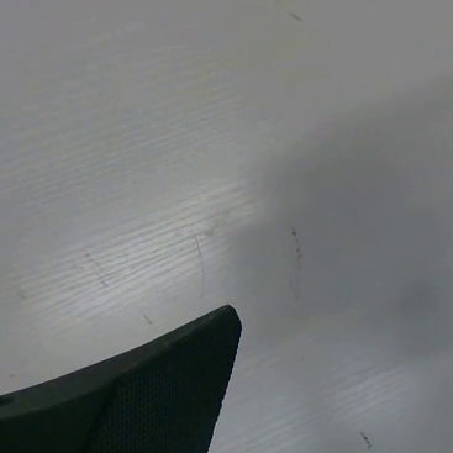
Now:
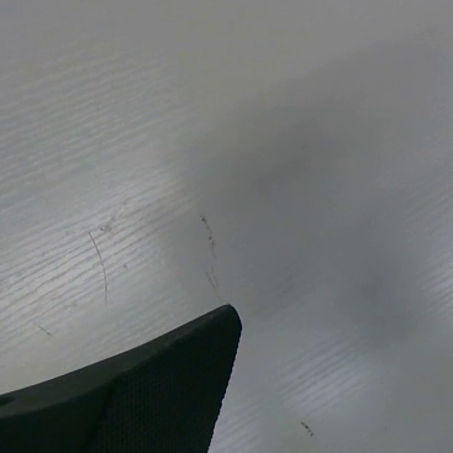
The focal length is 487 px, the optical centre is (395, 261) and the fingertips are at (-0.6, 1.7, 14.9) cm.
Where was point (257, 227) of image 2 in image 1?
[340, 244]
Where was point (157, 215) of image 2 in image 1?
[254, 225]
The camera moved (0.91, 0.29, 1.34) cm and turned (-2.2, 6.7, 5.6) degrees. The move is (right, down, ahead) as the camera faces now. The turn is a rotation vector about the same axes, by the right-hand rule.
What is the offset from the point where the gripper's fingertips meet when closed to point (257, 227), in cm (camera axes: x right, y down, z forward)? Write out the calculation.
Match in image 1: (340, 244)
Lens distortion: small
Corrected for the turn = (340, 244) rotated by (2.2, -6.7, -5.6) degrees = (279, 233)
Shift in x = 279 − 257 = 22 px
Pixels from centre = 279 − 395 = -116 px
Depth = (focal length × move right − pixels from centre × move ahead) ÷ shift = (487 × 0.91 − (-116) × 1.34) ÷ 22 = (443.17 − (-155.44)) ÷ 22 = 598.61 ÷ 22 = 27.2 cm
Right of the camera = (x − centre x) × depth ÷ focal length = (257 − 395) × 27.2 ÷ 487 = -7.7 cm
Down from the camera = (y − centre y) × depth ÷ focal length = (227 − 261) × 27.2 ÷ 487 = -1.9 cm
From the fingertips = (right, down, depth) − fingertips = (-7.7, -1.9, 27.2) − (-0.6, 1.7, 14.9) = (-7.1, -3.6, 12.3) cm
Is that point where the fingertips would close? no
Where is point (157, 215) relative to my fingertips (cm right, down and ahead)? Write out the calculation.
Match in image 1: (254, 225)
Lens distortion: small, but the parallax is too slight for a reliable depth
Depth by eye ≈ 24.8 cm
Right of the camera = (x − centre x) × depth ÷ focal length = (157 − 395) × 24.8 ÷ 487 = -12.1 cm
Down from the camera = (y − centre y) × depth ÷ focal length = (215 − 261) × 24.8 ÷ 487 = -2.3 cm
From the fingertips = (right, down, depth) − fingertips = (-12.1, -2.3, 24.8) − (-0.6, 1.7, 14.9) = (-11.5, -4.0, 9.9) cm
Is that point where the fingertips would close? no
